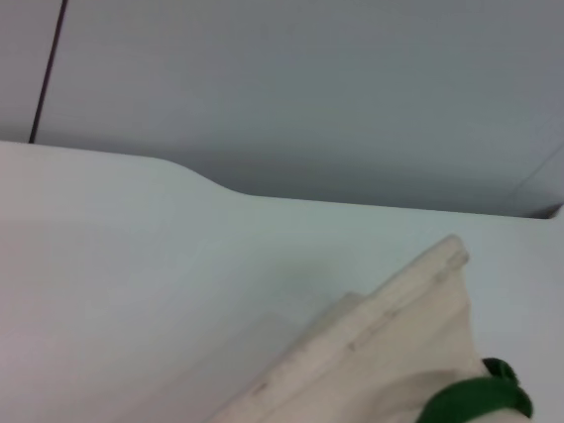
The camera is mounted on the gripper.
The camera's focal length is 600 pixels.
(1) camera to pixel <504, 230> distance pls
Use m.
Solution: 0.592 metres
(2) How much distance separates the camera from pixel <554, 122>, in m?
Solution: 0.519 metres
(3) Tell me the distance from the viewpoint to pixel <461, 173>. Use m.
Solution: 0.558 metres
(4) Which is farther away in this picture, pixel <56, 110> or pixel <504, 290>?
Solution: Pixel <504, 290>
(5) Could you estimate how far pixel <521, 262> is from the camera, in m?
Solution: 0.573 metres
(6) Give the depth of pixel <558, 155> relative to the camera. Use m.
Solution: 0.561 metres
